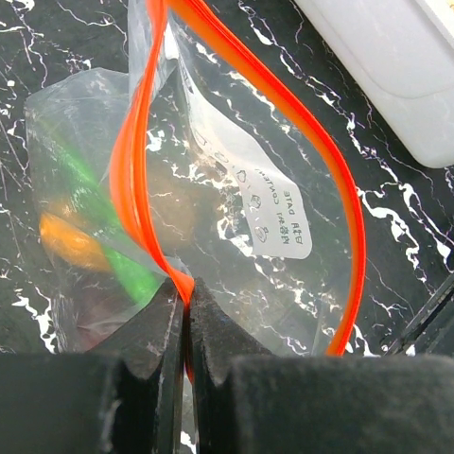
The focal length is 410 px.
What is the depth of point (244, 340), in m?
0.08
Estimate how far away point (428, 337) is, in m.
0.43
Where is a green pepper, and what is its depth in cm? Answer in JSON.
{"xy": [130, 270], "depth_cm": 34.1}
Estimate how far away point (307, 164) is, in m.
0.42
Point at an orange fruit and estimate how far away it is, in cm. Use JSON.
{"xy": [67, 241], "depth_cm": 35.8}
